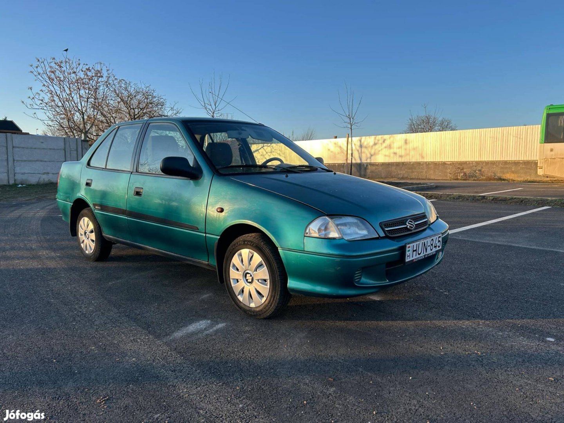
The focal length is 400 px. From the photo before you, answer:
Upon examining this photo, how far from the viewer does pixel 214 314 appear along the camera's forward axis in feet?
11.0

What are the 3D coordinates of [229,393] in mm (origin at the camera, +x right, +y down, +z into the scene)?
(-287, 995, 2217)

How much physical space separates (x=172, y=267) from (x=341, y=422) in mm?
3253

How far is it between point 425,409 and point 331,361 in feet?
2.15

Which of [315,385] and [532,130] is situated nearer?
[315,385]

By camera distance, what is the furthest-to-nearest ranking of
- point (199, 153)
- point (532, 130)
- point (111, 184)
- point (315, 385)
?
point (532, 130) > point (111, 184) > point (199, 153) > point (315, 385)

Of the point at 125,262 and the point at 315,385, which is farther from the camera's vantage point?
the point at 125,262

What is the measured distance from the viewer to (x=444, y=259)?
5027 mm

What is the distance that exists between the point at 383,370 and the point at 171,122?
301cm

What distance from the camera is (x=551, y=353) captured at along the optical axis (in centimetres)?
261

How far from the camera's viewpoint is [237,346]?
2.77 m

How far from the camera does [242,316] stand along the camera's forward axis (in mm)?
3305

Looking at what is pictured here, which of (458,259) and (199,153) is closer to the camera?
(199,153)

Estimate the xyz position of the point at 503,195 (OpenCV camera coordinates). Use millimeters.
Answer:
(6942, -509, 12680)

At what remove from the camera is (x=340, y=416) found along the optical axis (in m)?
1.99

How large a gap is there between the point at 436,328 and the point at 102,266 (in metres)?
3.74

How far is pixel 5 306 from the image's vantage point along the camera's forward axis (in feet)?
11.5

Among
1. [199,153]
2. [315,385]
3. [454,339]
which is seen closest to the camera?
[315,385]

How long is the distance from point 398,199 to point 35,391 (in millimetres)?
2827

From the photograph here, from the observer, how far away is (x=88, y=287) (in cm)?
403

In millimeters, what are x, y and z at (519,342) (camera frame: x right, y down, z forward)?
(1630, 899, 2775)

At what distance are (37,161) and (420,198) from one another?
70.8 feet

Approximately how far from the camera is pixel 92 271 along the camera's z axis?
181 inches
